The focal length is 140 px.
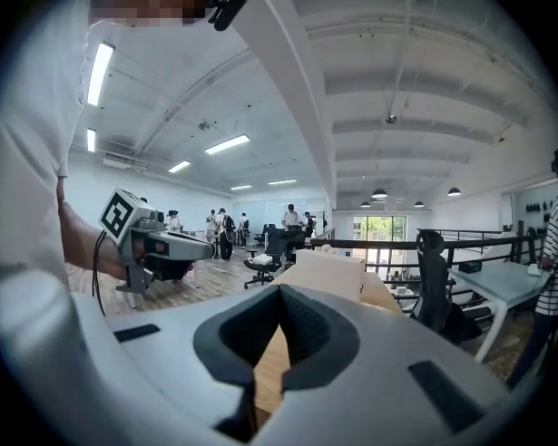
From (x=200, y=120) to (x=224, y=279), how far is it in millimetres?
3788

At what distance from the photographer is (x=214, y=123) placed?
280.9cm

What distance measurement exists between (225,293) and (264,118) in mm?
3790

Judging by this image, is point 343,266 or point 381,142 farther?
point 381,142

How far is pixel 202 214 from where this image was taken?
5.69 metres

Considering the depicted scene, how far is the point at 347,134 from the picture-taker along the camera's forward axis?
10.348 ft

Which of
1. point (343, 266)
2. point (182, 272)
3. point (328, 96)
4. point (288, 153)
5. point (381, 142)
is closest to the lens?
point (182, 272)

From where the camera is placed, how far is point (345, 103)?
2.15 metres

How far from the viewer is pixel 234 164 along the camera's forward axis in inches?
206.30

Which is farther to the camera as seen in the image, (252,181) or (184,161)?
(252,181)

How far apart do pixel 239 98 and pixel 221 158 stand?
288.6cm

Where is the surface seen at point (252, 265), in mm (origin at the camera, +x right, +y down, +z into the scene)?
(-442, 712, 2230)

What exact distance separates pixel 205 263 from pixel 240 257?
122.0 cm

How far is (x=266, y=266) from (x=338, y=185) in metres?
5.17

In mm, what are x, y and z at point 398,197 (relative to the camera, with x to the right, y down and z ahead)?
(5714, -1195, 5215)

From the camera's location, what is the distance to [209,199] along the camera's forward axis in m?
5.95

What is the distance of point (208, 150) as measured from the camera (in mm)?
2713

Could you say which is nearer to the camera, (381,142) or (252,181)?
(381,142)

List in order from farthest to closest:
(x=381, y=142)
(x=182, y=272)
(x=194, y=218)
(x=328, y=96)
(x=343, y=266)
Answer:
(x=194, y=218) > (x=381, y=142) > (x=328, y=96) > (x=343, y=266) > (x=182, y=272)

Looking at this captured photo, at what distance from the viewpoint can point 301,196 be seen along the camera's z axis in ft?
18.55

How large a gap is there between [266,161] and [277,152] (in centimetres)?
80.2

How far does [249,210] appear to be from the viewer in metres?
6.12

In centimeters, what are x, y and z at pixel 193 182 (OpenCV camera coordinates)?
(-366.0, -171.2, 516.9)
